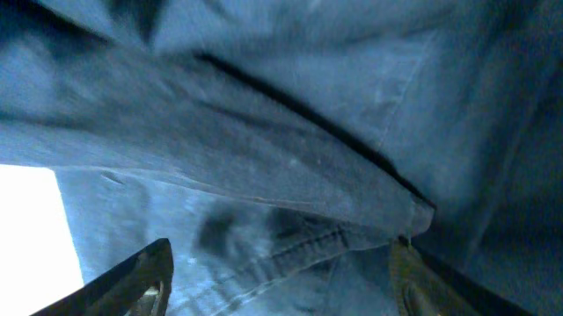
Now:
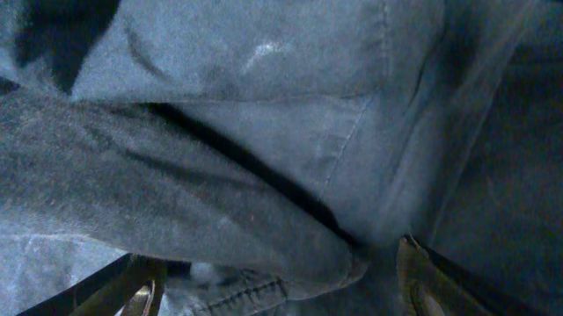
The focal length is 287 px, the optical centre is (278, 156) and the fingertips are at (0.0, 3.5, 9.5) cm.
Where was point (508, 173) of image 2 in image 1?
out of view
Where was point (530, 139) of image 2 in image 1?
out of view
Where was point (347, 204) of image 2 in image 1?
[407, 150]
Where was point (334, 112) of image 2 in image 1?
[394, 54]
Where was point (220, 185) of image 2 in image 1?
[286, 132]
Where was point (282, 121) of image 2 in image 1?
[340, 69]
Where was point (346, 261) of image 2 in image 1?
[409, 208]
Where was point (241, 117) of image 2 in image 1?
[298, 68]
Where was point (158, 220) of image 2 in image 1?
[237, 159]
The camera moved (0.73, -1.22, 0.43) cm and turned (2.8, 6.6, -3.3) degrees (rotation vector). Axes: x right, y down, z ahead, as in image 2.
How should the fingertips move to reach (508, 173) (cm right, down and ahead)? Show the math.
Same point in image 1: out of view, so can't triangulate
Depth by eye: about 10.9 cm
Right of the camera: about 8.9 cm
Down from the camera: about 0.6 cm
Offset = (right, down, depth) - fingertips = (8.9, 0.6, 10.9) - (0.0, 3.5, 9.5) = (8.9, -2.9, 1.4) cm
Would the fingertips close on that exact spot? no
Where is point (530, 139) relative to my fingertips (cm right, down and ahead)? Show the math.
Same point in image 1: out of view, so can't triangulate
Depth by eye: about 10.6 cm
Right of the camera = (x - centre x) * depth / focal length = (530 - 278) * 10.6 / 287 = 9.3 cm
Down from the camera = (y - centre y) * depth / focal length = (139 - 156) * 10.6 / 287 = -0.6 cm
Offset = (right, down, depth) - fingertips = (9.3, -0.6, 10.6) - (0.0, 3.5, 9.5) = (9.3, -4.1, 1.1) cm
Would the fingertips close on that exact spot? no
